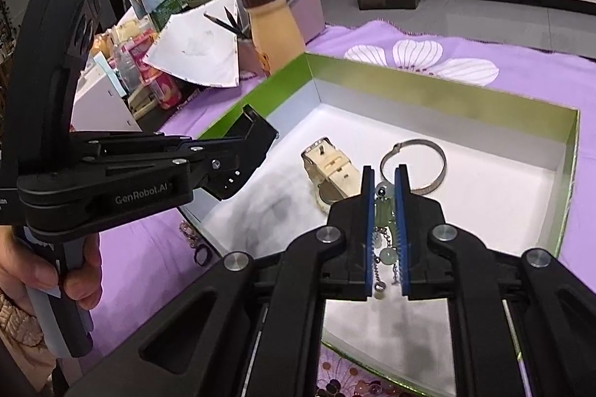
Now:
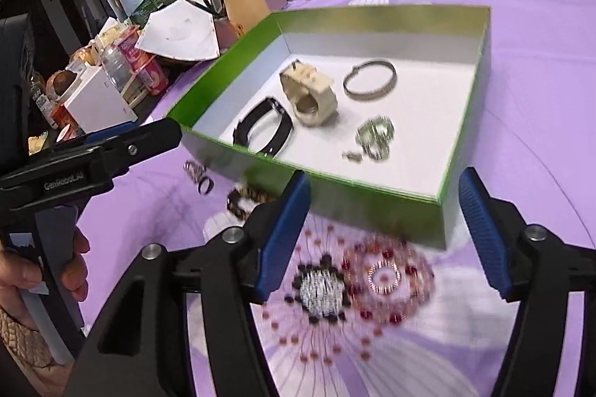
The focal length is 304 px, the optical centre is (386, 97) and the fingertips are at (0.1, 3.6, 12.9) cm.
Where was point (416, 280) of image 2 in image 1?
out of view
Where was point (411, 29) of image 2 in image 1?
[472, 112]
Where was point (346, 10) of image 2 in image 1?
[394, 73]
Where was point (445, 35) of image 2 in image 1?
[517, 130]
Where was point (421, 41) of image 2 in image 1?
[484, 129]
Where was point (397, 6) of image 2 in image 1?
[459, 81]
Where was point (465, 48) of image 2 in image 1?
[537, 149]
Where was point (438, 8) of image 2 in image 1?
[511, 98]
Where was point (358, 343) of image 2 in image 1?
out of view
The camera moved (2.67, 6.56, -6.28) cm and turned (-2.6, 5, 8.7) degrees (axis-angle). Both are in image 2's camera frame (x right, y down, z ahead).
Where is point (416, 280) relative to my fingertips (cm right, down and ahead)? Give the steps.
In image 1: out of view, so can't triangulate
Depth ≈ 16.8 cm
Right of the camera ≈ 2.0 cm
Down from the camera ≈ 11.7 cm
From the fingertips = (right, down, depth) - fingertips = (2.0, 11.7, 16.8) - (0.1, 3.6, 12.9) = (1.9, 8.1, 3.9) cm
If I closed now, would that point be between the fingertips? no
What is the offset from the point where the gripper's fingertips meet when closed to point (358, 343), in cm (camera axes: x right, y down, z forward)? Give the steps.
In image 1: out of view, so can't triangulate
Depth ≈ 14.3 cm
Right of the camera ≈ -1.7 cm
Down from the camera ≈ 15.3 cm
From the fingertips = (right, down, depth) - fingertips = (-1.7, 15.3, 14.3) - (0.1, 3.6, 12.9) = (-1.8, 11.7, 1.4) cm
If I closed now, would that point be between the fingertips? no
